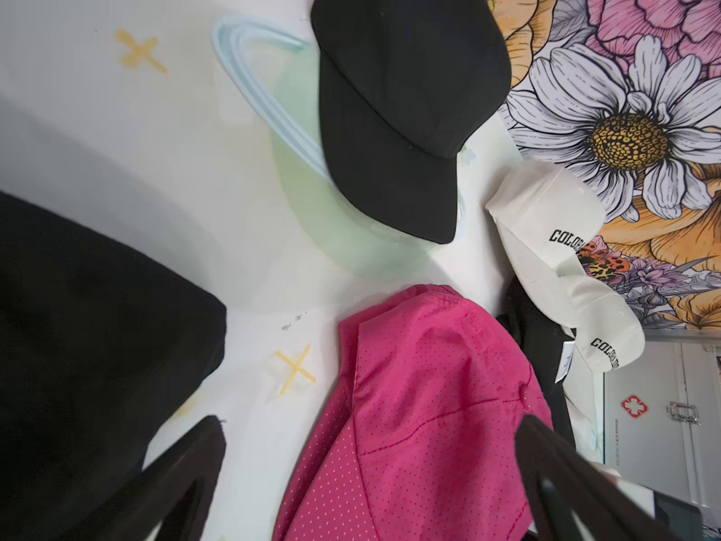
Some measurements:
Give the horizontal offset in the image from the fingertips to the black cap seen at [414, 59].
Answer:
For the black cap seen at [414, 59]: 35 mm right.
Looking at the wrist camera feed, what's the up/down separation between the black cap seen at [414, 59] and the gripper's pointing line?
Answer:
Jog 115 mm up.
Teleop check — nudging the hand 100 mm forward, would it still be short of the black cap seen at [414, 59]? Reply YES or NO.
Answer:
YES
